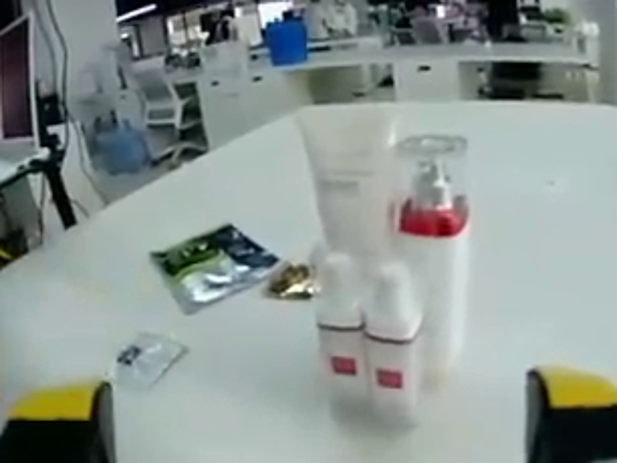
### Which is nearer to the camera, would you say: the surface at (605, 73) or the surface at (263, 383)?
Should be the surface at (263, 383).

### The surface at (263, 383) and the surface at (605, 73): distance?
Somewhere around 290.2cm.

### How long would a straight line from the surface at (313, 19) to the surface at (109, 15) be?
That's roughly 245.9cm.

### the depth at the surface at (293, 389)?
29.5cm from the camera.

